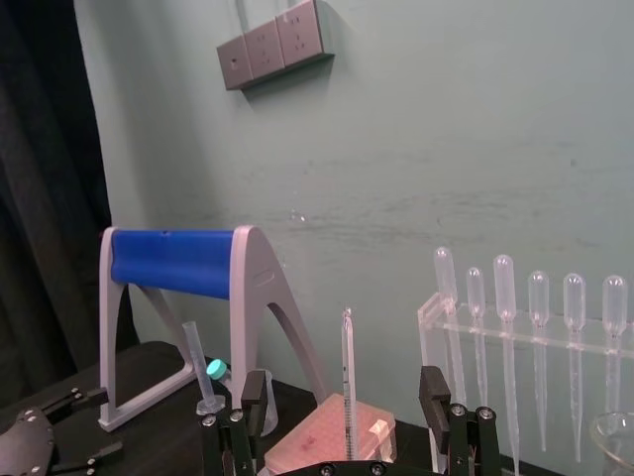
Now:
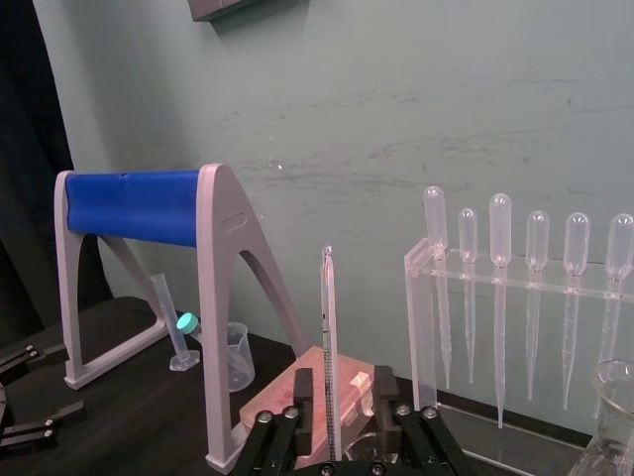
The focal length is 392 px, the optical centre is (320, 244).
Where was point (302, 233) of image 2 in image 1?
[323, 281]
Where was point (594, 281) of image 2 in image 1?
[594, 336]
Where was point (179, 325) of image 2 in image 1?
[209, 371]
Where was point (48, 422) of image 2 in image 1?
[90, 461]
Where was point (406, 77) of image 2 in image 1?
[420, 139]
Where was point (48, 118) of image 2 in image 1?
[92, 174]
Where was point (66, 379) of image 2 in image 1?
[100, 421]
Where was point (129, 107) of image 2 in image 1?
[164, 163]
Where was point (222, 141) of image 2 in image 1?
[249, 194]
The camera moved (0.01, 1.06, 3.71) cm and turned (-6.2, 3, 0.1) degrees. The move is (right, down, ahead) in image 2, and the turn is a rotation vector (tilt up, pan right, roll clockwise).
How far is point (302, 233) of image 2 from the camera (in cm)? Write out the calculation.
In image 1: (323, 281)
Lens distortion: small
Corrected for the turn = (323, 281) rotated by (6.2, -3, -0.1) degrees = (303, 238)
Parallax in y = 238 - 233 = 5 px, too small to triangulate
Depth ≈ 82.1 cm
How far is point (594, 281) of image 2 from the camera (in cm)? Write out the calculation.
In image 1: (594, 336)
Lens distortion: small
Corrected for the turn = (594, 336) rotated by (6.2, -3, -0.1) degrees = (560, 289)
Parallax in x = 560 - 594 = -34 px
Pixels from centre = 560 - 320 = 240 px
Depth = (focal length · move right - pixels from centre · move ahead) / parallax = (392 · 0.01 - 240 · 3.71) / (-34) = (3.92 - 890.4) / (-34) = -886.48 / (-34) = 26.1 cm
